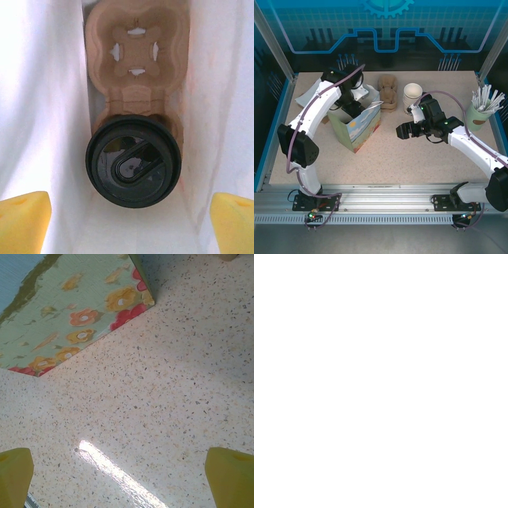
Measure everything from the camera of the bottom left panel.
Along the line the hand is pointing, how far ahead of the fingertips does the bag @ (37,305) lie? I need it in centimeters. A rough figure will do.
15cm.
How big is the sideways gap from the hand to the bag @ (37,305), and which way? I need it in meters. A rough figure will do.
Left by 0.08m.
